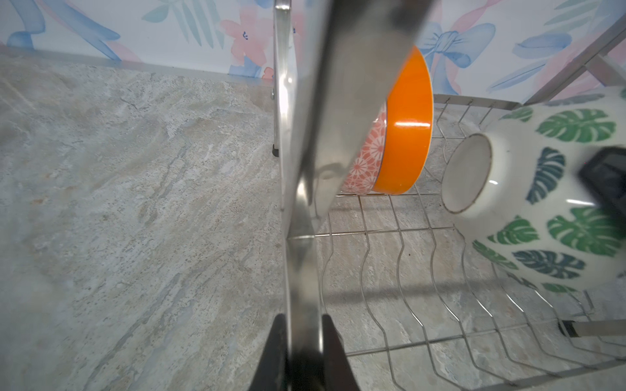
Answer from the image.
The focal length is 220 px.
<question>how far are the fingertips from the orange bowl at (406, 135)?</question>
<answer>12.3 cm from the fingertips.</answer>
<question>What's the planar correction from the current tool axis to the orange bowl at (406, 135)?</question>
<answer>The gripper should go 6.6 cm right and 5.8 cm up.</answer>
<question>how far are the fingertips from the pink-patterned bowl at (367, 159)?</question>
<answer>10.3 cm from the fingertips.</answer>
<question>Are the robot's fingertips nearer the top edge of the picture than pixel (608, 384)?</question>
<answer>Yes.</answer>
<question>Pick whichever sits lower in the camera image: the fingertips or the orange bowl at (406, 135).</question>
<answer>In the camera image, the fingertips appear lower than the orange bowl at (406, 135).</answer>
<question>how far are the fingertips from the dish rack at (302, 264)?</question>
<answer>3.3 cm from the fingertips.</answer>
